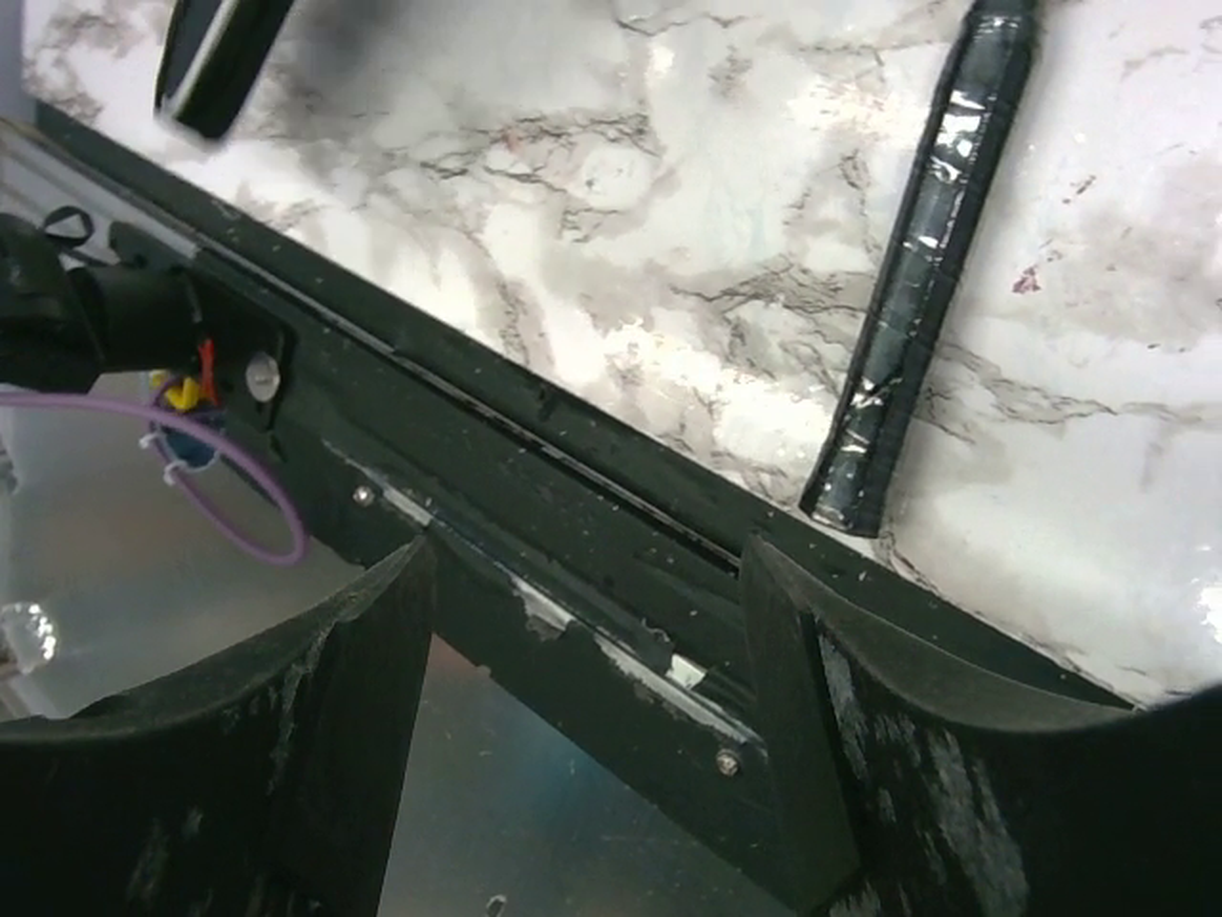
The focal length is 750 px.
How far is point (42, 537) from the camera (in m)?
0.666
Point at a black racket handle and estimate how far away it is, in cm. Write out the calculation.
Pixel: (986, 71)
Edge pixels: (889, 249), (959, 272)
Span in pixels = √((959 - 889)² + (272 - 249)²) = 74 px
Physical span ≈ 2.3 cm
Distance = focal length · physical span / span in pixels = 750 · 2.3 / 74 = 23.3 cm
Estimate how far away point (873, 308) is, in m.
0.244
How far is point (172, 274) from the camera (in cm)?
46.5
